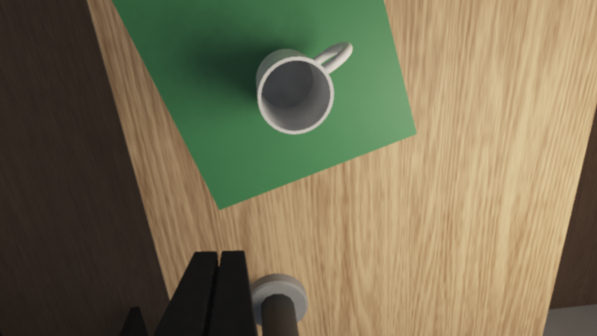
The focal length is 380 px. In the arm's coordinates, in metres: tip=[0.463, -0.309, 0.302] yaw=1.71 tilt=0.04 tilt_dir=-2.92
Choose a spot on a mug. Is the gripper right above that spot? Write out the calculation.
Mug: pixel (298, 87)
Going straight down, the gripper lands at: (243, 85)
Error right in the image ≈ 0.065 m
Error up in the image ≈ -0.003 m
Image right, in the arm's axes = (cos(yaw), sin(yaw)) = (cos(1.71), sin(1.71)) = (-0.139, 0.990)
Image up, in the arm's axes = (-sin(yaw), cos(yaw)) = (-0.990, -0.139)
Move = error right × image right + error up × image up = 0.065 × (-0.139, 0.990) + (-0.003) × (-0.990, -0.139) = (-0.006, 0.065) m
Goal = tip + move = (0.463, -0.309) + (-0.006, 0.065) = (0.457, -0.244) m
Distance to move = √((-0.006)² + 0.065²) = 0.065 m
Lined up (within 0.02 m)? 0.065 ≥ 0.02, so no
